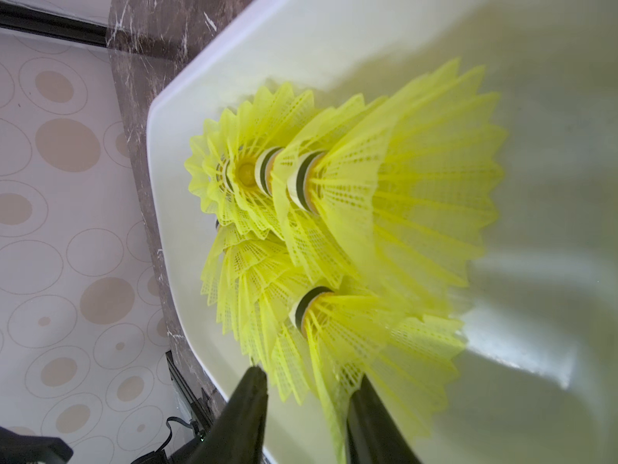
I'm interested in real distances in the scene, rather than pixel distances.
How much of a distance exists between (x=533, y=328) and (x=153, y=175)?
0.228 meters

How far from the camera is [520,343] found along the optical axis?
3.72 inches

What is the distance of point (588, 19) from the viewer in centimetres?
6.5

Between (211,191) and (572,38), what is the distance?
14.4cm

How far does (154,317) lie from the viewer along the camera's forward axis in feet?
2.237

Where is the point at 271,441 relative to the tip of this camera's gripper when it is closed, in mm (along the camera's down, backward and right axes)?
(42, -27, -16)

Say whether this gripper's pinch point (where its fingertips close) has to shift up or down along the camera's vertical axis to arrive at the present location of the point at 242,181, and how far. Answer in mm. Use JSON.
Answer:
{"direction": "up", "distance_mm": 72}

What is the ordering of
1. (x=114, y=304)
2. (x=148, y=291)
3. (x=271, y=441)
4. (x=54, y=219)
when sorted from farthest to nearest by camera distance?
(x=148, y=291) → (x=114, y=304) → (x=54, y=219) → (x=271, y=441)

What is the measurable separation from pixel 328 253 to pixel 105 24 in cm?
76.4

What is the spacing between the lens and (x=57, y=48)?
1.740 feet

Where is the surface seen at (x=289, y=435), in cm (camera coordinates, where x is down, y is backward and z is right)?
(9.0, -12.3, -0.9)

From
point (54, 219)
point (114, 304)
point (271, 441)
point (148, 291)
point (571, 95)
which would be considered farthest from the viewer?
point (148, 291)

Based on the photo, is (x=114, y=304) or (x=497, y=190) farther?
(x=114, y=304)

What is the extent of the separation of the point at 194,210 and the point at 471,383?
0.204 metres

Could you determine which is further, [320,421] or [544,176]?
[320,421]

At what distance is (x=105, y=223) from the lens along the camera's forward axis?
0.601 m

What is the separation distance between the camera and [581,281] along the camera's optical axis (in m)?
0.079

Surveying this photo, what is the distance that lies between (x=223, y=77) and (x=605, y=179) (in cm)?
12.6

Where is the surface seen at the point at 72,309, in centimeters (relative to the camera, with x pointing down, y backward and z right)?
(16.3, -57.1, -53.2)

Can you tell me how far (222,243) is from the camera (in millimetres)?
161

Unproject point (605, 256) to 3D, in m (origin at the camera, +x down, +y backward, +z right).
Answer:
(0.006, -0.074, 0.083)

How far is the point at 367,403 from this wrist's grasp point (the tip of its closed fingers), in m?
0.028

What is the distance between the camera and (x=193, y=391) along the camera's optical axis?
538mm

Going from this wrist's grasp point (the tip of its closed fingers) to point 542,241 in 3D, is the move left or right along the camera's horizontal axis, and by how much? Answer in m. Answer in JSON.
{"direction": "right", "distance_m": 0.076}

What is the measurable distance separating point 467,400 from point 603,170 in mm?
92

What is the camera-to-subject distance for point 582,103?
0.232 ft

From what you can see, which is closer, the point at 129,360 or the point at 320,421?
the point at 320,421
